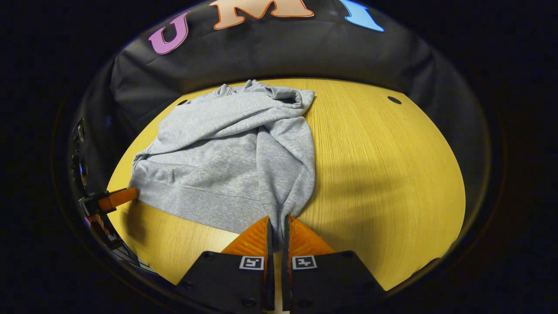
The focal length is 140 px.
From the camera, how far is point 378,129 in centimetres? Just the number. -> 21.3
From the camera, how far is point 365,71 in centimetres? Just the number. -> 33.0
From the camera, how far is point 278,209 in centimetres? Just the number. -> 13.9
